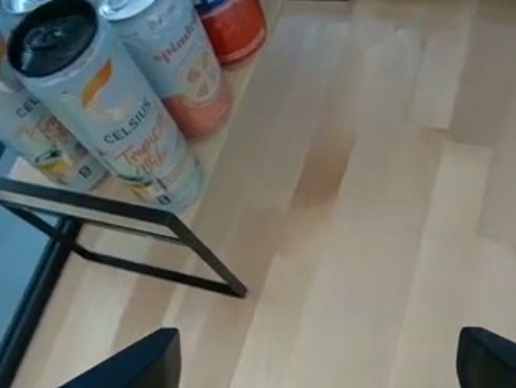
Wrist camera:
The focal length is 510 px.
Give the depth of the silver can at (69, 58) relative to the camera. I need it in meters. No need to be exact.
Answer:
0.26 m
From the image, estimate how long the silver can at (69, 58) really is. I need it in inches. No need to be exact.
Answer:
6 in
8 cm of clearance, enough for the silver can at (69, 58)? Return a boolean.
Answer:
True
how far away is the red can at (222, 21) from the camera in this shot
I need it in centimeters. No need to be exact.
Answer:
38 cm
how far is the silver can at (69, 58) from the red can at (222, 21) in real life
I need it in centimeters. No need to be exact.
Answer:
16 cm
